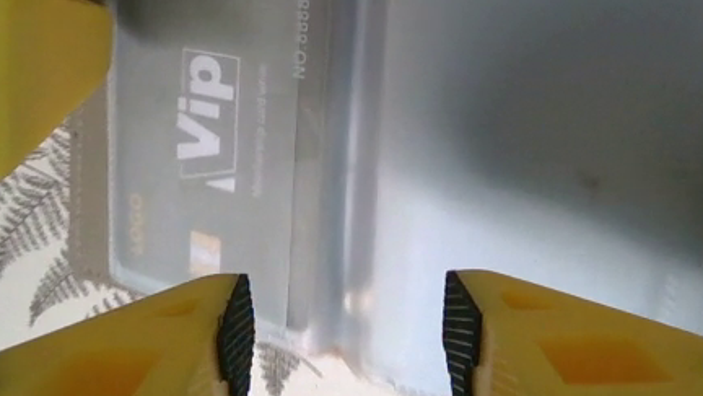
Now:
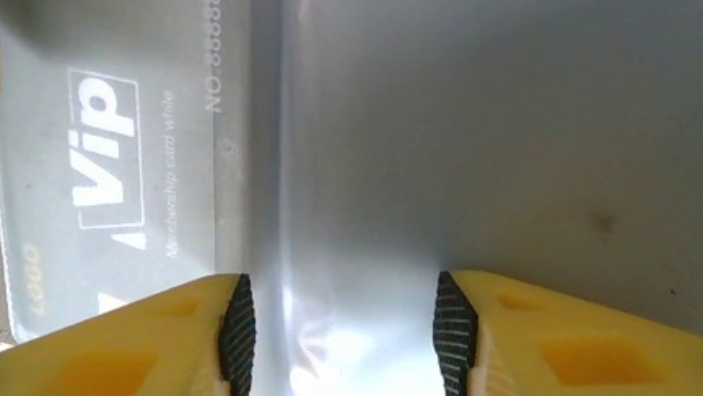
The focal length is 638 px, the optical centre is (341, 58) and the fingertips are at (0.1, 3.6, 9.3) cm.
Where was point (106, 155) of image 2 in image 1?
[208, 116]
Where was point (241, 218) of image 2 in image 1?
[316, 162]
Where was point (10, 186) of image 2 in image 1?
[123, 146]
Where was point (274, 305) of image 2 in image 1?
[337, 234]
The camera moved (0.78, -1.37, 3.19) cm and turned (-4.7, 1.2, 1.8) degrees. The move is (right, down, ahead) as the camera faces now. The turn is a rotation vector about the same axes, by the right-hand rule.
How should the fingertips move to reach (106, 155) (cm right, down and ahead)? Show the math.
Same point in image 1: (208, 116)
Lens distortion: small
With the camera's turn undone = (208, 116) rotated by (4.7, -1.2, -1.8) degrees = (196, 68)
Disparity in x = 196 - 106 = 90 px
Pixels from centre = 196 - 341 = -145 px
Depth = (focal length * move right - pixels from centre * move ahead) / disparity = (638 * 0.78 - (-145) * 3.19) / 90 = (497.64 - (-462.55)) / 90 = 960.19 / 90 = 10.7 cm
Right of the camera = (x - centre x) * depth / focal length = (106 - 341) * 10.7 / 638 = -3.9 cm
Down from the camera = (y - centre y) * depth / focal length = (155 - 58) * 10.7 / 638 = 1.6 cm
Offset = (right, down, depth) - fingertips = (-3.9, 1.6, 10.7) - (0.1, 3.6, 9.3) = (-4.0, -2.0, 1.4) cm
Between the fingers? no
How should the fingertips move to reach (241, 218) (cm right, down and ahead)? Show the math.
Same point in image 1: (316, 162)
Lens distortion: small
With the camera's turn undone = (316, 162) rotated by (4.7, -1.2, -1.8) degrees = (305, 110)
Disparity in y = 110 - 218 = -108 px
Pixels from centre = 110 - 58 = 52 px
Depth = (focal length * move down - pixels from centre * move ahead) / disparity = (638 * (-1.37) - 52 * 3.19) / (-108) = (-874.06 - 165.88) / (-108) = -1039.94 / (-108) = 9.6 cm
Right of the camera = (x - centre x) * depth / focal length = (241 - 341) * 9.6 / 638 = -1.5 cm
Down from the camera = (y - centre y) * depth / focal length = (218 - 58) * 9.6 / 638 = 2.4 cm
Offset = (right, down, depth) - fingertips = (-1.5, 2.4, 9.6) - (0.1, 3.6, 9.3) = (-1.6, -1.2, 0.3) cm
Between the fingers? maybe
